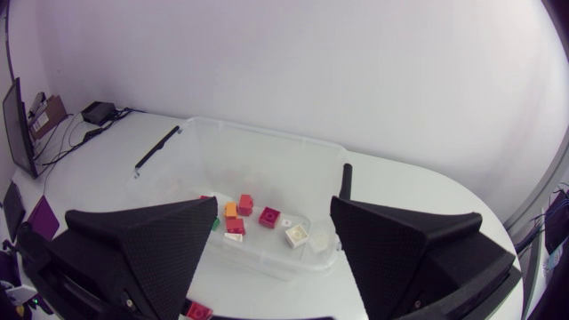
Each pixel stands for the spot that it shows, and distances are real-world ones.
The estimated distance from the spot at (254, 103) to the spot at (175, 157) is 12.2 inches.
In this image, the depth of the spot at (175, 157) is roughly 12.3 inches.
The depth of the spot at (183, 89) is 23.4 inches.
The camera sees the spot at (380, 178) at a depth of 18.6 inches.
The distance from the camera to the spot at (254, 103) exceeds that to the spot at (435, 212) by 7.3 inches.
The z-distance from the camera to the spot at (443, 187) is 17.2 inches.
